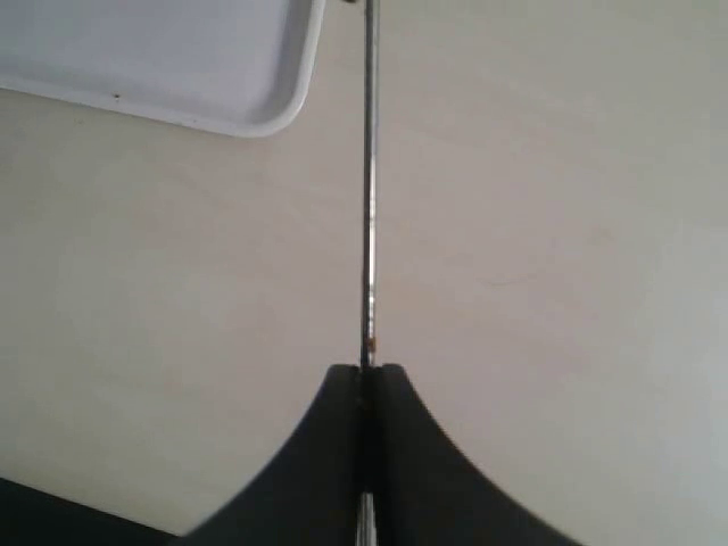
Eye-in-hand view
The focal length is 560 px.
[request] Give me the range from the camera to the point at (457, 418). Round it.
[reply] 31 centimeters
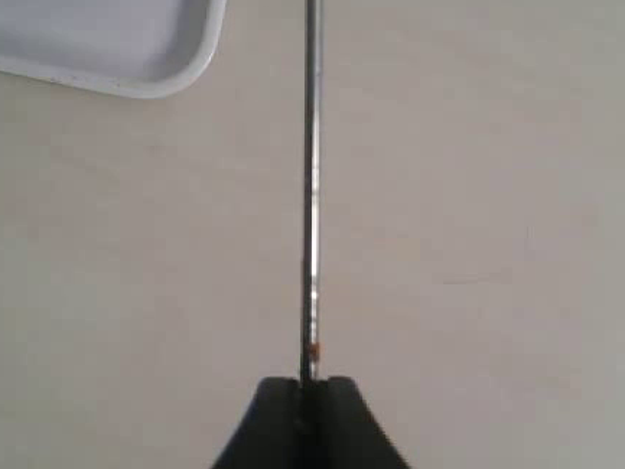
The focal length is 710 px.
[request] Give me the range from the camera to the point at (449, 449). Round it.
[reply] 32 centimeters
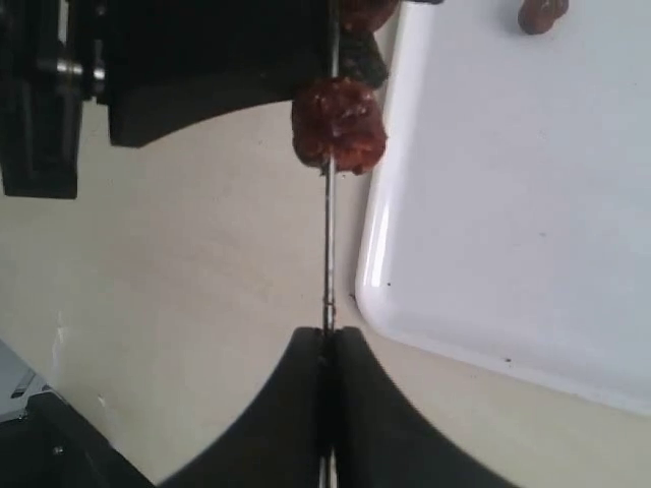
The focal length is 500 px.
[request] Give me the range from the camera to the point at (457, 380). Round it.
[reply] 29 centimeters
